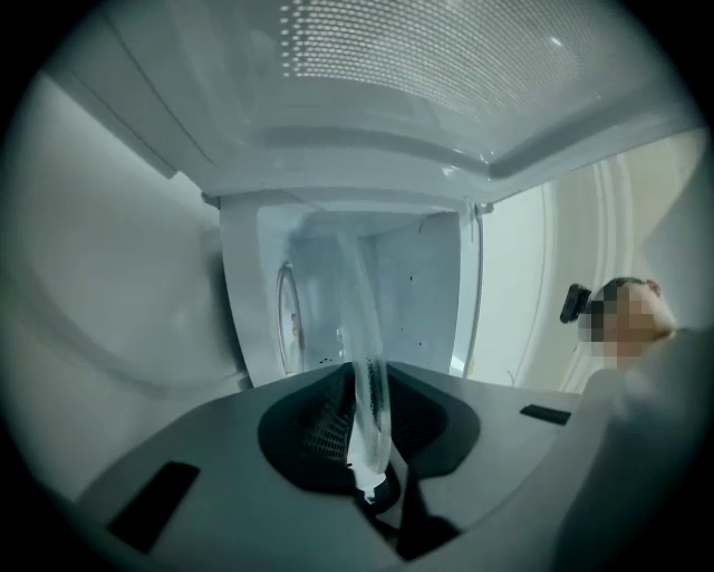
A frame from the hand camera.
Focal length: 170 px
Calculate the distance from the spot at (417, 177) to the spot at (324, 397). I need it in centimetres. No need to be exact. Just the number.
14
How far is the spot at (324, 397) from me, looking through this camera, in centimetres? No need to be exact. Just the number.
7
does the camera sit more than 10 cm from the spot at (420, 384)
No.
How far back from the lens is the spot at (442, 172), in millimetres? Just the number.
95
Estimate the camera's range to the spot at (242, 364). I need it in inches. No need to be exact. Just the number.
5
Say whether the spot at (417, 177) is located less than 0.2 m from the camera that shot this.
Yes.
